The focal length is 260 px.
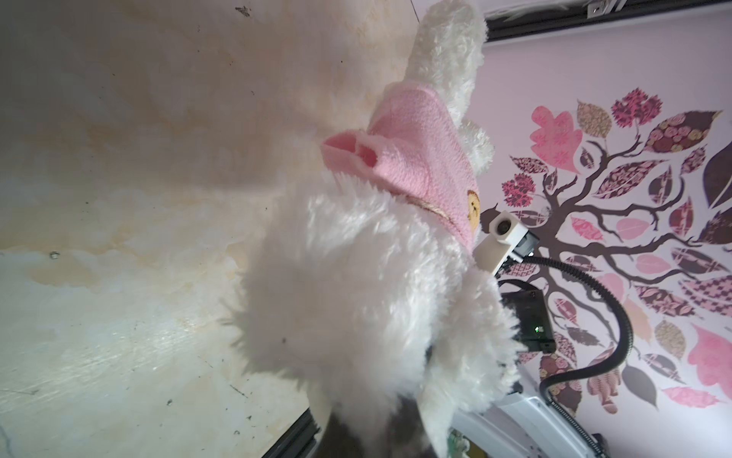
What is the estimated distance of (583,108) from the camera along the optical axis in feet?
2.066

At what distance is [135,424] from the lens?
0.172 metres

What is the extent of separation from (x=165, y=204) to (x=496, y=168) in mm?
738

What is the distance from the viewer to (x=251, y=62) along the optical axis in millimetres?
227

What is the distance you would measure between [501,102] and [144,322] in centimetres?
82.4

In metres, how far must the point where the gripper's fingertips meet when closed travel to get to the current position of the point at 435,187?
0.087

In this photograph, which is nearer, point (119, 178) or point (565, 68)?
point (119, 178)

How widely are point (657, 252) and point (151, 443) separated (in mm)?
898

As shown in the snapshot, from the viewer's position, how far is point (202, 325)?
0.677 feet

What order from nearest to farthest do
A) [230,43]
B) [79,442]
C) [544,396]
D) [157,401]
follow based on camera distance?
[79,442]
[157,401]
[230,43]
[544,396]

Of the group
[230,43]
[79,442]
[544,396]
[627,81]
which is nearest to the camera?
[79,442]

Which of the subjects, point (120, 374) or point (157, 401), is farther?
point (157, 401)

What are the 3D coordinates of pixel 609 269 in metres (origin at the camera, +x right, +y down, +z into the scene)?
(0.572, 0.116, 0.610)

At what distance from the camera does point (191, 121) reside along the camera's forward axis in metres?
0.186

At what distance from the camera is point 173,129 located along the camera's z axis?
17.6cm

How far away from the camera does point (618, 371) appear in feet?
1.988

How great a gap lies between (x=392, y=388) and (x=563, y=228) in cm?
75.6

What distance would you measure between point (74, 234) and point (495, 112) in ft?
2.681

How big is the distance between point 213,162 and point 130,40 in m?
0.079

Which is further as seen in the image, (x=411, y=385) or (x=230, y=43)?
(x=230, y=43)

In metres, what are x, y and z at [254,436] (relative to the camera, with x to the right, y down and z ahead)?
(-0.121, 0.214, 0.267)

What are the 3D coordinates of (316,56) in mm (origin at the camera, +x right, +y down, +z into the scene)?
(-63, -179, 303)

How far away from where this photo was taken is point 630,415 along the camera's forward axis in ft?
1.962

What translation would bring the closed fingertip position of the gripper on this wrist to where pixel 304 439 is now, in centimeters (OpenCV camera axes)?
(-8.8, 23.1, 25.4)

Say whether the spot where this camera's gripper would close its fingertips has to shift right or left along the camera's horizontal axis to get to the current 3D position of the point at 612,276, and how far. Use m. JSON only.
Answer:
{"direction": "right", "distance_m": 0.578}

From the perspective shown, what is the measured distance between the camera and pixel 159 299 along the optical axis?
178 mm

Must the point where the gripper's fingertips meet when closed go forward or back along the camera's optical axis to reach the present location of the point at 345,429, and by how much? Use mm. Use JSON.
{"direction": "back", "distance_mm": 35}
